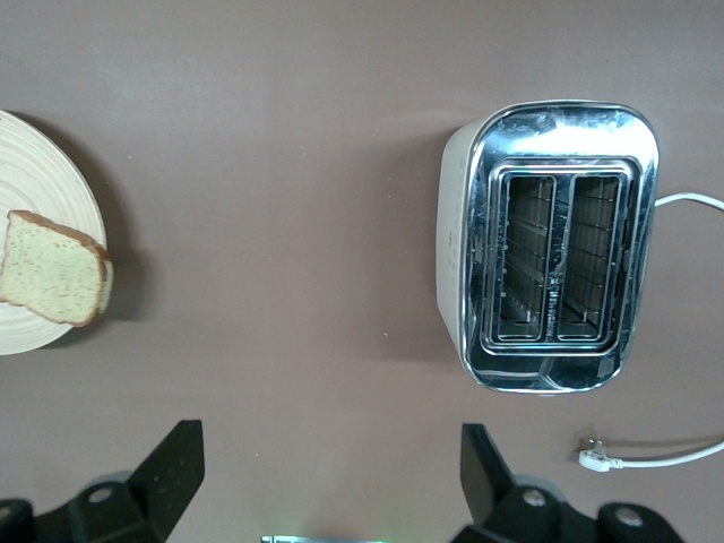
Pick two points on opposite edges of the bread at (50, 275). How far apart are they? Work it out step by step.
Actual size ~ 11.6 cm
Edge pixels: (37, 313), (69, 227)
Size in the image = sqrt((69 - 37)**2 + (313 - 227)**2) = 92 px
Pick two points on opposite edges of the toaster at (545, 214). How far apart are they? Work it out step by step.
Actual size ~ 24.5 cm
Edge pixels: (532, 391), (554, 100)
Size in the image = sqrt((554 - 532)**2 + (391 - 100)**2) = 292 px
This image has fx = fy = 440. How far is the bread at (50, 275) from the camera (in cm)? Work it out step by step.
Distance from the camera = focal length * actual size / size in the image = 440 * 11.6 / 92 = 55.5 cm
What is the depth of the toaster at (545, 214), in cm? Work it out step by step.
Distance from the camera = focal length * actual size / size in the image = 440 * 24.5 / 292 = 36.9 cm
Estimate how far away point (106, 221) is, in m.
0.547
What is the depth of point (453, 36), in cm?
48.7
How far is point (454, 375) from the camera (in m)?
0.583
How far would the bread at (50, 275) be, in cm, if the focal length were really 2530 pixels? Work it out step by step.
Distance from the camera = focal length * actual size / size in the image = 2530 * 11.6 / 92 = 319.0 cm
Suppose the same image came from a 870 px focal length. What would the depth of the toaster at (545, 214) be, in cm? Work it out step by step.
Distance from the camera = focal length * actual size / size in the image = 870 * 24.5 / 292 = 73.0 cm
